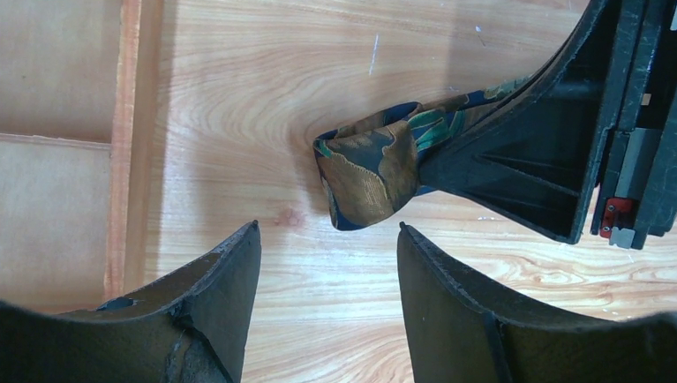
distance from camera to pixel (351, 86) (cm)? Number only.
21.6
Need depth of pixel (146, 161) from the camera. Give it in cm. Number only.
17.8
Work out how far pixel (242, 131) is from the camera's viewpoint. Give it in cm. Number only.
20.3
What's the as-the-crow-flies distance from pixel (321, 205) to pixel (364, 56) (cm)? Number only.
8.8
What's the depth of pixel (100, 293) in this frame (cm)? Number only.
19.0
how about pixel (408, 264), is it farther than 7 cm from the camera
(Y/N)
Y
